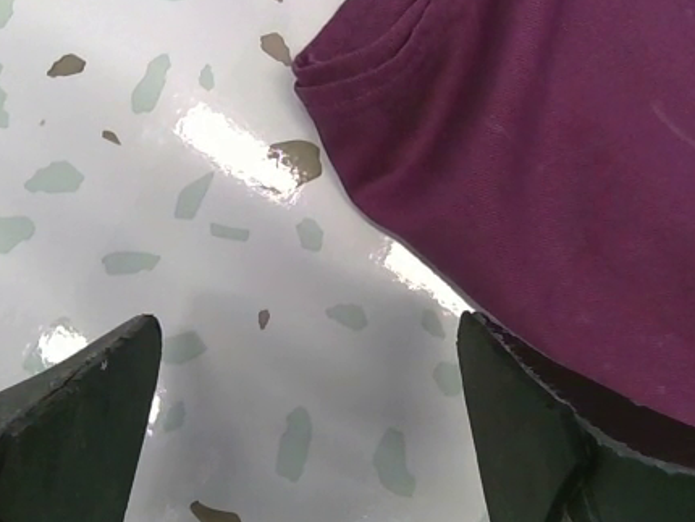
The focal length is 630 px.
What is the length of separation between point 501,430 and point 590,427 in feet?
0.112

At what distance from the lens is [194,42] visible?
16.9cm

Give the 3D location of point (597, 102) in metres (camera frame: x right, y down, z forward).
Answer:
(0.068, -0.043, 0.170)

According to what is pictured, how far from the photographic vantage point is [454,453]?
0.170 metres

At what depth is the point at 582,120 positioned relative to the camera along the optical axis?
6.66 inches

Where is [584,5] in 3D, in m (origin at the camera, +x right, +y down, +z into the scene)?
(0.066, -0.071, 0.170)

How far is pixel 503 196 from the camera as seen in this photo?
0.550ft

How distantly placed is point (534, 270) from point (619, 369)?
0.115 feet

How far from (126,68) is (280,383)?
0.095 meters

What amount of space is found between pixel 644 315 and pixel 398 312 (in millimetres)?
66

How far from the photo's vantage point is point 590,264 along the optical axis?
0.169m

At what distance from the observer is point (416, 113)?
6.48 inches

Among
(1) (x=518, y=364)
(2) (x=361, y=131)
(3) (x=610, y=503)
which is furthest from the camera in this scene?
(2) (x=361, y=131)

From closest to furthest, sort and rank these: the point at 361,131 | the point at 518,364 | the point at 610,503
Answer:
the point at 610,503 < the point at 518,364 < the point at 361,131

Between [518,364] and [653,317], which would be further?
[653,317]

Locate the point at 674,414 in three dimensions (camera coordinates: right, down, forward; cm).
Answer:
(8.7, 4.1, 17.0)

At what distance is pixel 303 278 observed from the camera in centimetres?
16.9

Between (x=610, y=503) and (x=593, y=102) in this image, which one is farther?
(x=593, y=102)

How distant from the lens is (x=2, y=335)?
166 mm

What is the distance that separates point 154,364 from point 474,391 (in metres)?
0.072

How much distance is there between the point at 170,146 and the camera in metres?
0.169

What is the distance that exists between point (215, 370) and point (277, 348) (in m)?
0.017

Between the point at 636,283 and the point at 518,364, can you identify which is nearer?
the point at 518,364
